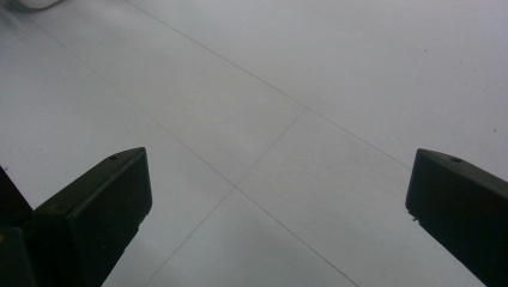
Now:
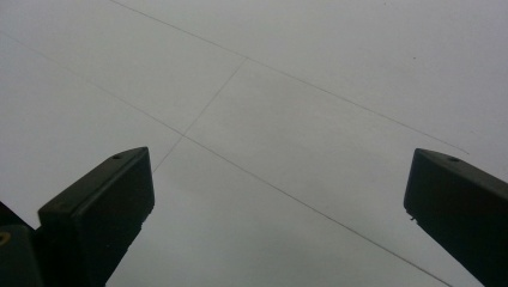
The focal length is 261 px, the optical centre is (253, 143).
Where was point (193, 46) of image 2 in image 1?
[250, 86]
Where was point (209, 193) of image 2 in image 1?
[256, 256]
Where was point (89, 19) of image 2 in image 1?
[150, 46]
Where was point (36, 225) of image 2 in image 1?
hidden
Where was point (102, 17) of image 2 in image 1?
[162, 45]
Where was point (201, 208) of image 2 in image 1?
[247, 273]
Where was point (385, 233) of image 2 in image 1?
out of view
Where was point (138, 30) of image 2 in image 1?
[196, 63]
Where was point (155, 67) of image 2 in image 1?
[210, 105]
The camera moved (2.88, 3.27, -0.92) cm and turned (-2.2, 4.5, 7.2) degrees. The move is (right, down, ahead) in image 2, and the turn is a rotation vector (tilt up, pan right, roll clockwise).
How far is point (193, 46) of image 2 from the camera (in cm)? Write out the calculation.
Same point in image 1: (250, 86)
Lens distortion: small
Without the rotation = (250, 86) rotated by (2.2, -4.5, -7.2) degrees = (221, 77)
Disparity in y = 77 - 46 = 31 px
Pixels from centre = 77 - 143 = -66 px
Depth = (focal length * move down - pixels from centre * move ahead) / disparity = (261 * 3.27 - (-66) * (-0.92)) / 31 = (853.47 - 60.72) / 31 = 792.75 / 31 = 25.6 cm
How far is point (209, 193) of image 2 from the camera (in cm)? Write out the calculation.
Same point in image 1: (256, 256)
Lens distortion: small
Without the rotation = (256, 256) rotated by (2.2, -4.5, -7.2) degrees = (249, 244)
Disparity in y = 244 - 193 = 51 px
Pixels from centre = 244 - 143 = 101 px
Depth = (focal length * move down - pixels from centre * move ahead) / disparity = (261 * 3.27 - 101 * (-0.92)) / 51 = (853.47 - (-92.92)) / 51 = 946.39 / 51 = 18.6 cm
